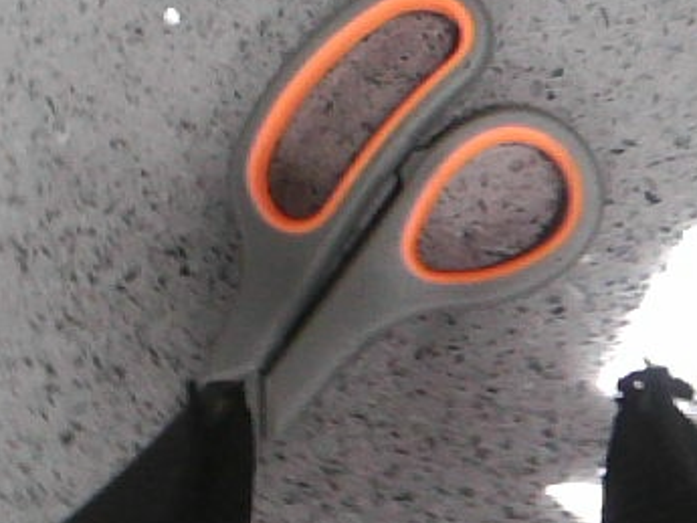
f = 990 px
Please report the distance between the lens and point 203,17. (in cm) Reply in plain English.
The camera is separated from point 203,17 by 23.8 cm.

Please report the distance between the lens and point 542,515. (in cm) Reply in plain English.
The camera is separated from point 542,515 by 22.5 cm.

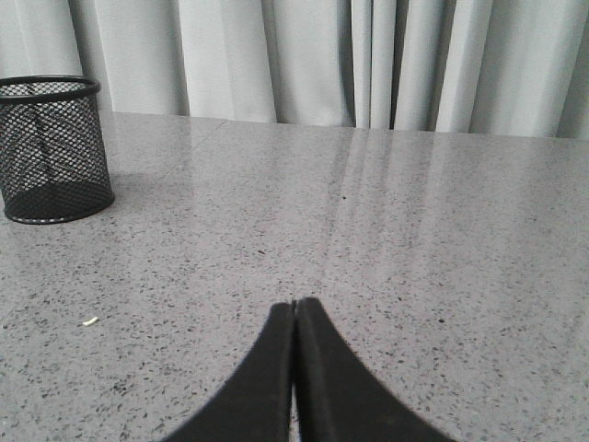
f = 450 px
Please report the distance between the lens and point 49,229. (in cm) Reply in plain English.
The camera is separated from point 49,229 by 33.6 cm.

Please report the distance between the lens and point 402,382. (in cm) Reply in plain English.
The camera is separated from point 402,382 by 21.2 cm.

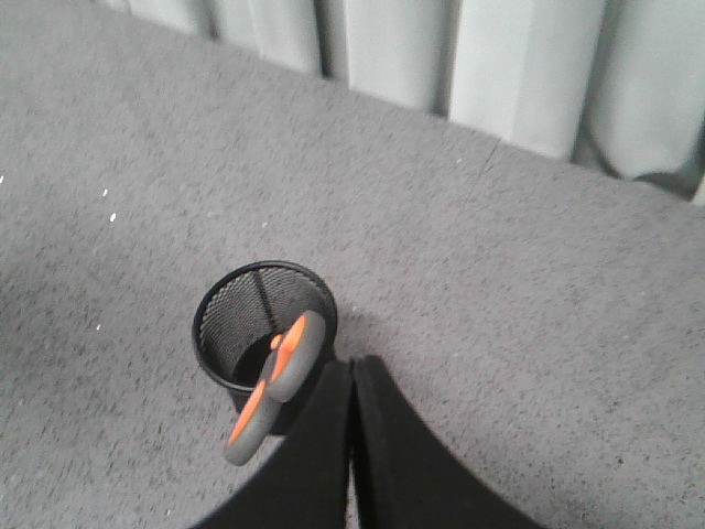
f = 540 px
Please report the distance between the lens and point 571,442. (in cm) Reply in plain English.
The camera is separated from point 571,442 by 37.6 cm.

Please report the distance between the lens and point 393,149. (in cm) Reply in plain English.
The camera is separated from point 393,149 by 53.9 cm.

